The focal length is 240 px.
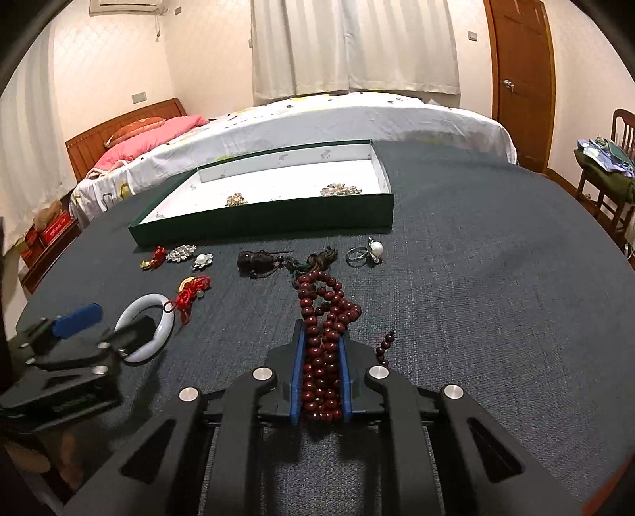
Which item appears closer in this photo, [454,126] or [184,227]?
[184,227]

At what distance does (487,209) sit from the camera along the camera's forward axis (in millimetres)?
228

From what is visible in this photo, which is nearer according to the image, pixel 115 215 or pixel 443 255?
pixel 443 255

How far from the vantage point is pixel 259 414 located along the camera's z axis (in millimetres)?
60

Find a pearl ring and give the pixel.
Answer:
(367, 252)

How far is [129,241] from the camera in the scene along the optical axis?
0.30 m

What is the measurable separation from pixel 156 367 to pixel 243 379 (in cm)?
12.1

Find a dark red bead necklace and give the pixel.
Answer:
(324,318)

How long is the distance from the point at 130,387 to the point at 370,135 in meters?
0.65

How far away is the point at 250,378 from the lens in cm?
7.0

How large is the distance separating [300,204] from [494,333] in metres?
0.18

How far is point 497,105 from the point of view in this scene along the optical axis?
1327mm

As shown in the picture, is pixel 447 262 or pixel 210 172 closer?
pixel 447 262

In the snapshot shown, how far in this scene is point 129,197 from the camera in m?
0.51

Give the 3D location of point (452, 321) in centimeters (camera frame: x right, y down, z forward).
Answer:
(8.4, 3.5, 13.7)

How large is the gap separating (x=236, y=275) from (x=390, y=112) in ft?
1.83

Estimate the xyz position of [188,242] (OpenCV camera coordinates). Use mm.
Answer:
(-153, -28, 252)

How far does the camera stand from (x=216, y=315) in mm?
168

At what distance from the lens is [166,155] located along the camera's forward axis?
0.66 metres
